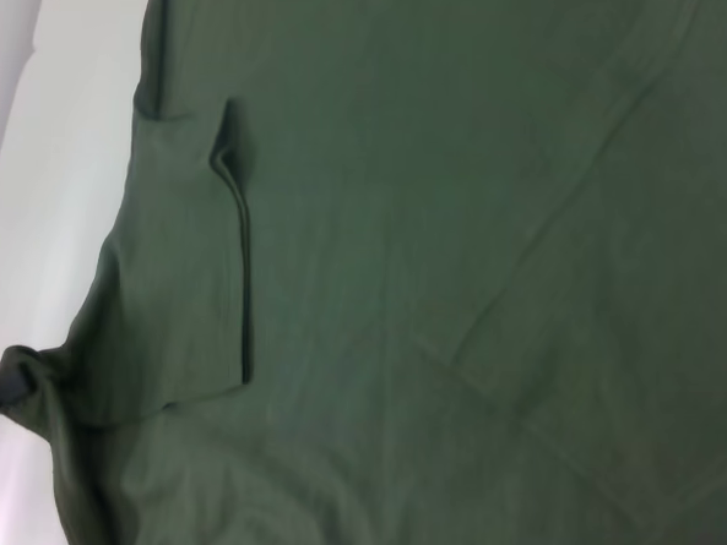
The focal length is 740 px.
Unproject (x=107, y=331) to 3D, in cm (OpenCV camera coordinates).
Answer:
(-16.7, 3.8, 48.7)

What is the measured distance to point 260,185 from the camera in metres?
0.406

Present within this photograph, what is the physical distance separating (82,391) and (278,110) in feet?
0.758

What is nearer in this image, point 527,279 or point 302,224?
point 527,279

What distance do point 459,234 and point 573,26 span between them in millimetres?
88

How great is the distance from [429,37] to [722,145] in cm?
14.9

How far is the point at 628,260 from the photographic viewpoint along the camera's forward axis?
0.793ft

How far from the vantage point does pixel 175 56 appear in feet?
1.689

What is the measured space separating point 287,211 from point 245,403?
0.327ft

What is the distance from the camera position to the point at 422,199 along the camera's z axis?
1.033 feet

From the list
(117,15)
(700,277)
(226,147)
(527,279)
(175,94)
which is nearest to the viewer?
(700,277)

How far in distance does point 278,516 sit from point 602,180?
19.9 cm

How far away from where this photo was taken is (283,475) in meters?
0.335

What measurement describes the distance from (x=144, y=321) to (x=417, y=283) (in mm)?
221

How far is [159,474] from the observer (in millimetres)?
408

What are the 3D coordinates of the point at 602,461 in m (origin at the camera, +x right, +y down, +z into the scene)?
(0.074, 0.059, 0.233)

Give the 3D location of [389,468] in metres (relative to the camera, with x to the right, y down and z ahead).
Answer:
(0.010, 0.077, 0.293)

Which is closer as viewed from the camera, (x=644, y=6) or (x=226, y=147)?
(x=644, y=6)

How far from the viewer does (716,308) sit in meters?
0.219

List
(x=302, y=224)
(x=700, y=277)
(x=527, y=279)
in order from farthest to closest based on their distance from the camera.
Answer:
(x=302, y=224)
(x=527, y=279)
(x=700, y=277)

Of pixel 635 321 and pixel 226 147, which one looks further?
pixel 226 147

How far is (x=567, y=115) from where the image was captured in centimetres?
27.2

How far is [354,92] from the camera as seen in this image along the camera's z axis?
1.195 ft
